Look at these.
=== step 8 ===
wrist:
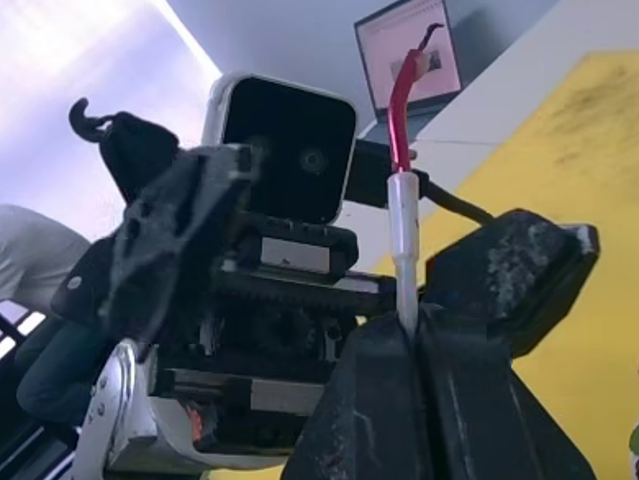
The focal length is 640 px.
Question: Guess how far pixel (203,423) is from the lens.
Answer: roughly 0.149 m

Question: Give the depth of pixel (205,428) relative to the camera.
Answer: roughly 0.148 m

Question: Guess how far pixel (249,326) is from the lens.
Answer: roughly 0.158 m

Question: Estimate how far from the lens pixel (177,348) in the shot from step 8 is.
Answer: roughly 0.151 m

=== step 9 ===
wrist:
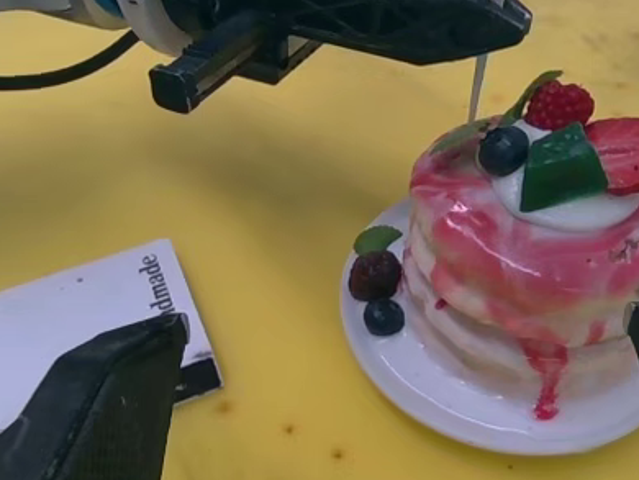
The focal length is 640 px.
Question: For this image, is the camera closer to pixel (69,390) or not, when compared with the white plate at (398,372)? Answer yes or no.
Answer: yes

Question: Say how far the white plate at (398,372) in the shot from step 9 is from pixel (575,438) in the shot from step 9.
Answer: roughly 0.058 m

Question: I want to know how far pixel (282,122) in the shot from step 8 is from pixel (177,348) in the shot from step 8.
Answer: roughly 0.079 m

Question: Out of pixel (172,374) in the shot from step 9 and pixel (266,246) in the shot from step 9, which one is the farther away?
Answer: pixel (266,246) in the shot from step 9

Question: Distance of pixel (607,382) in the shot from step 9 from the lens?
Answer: roughly 0.189 m

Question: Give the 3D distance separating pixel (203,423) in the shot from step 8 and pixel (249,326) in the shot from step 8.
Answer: roughly 0.025 m

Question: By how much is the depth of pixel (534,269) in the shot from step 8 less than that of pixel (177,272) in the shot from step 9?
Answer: 0.127 m

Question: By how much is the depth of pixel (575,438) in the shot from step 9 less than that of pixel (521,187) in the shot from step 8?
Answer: 0.298 m

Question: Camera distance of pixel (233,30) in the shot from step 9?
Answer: roughly 0.190 m

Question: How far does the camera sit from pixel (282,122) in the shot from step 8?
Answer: roughly 0.195 m

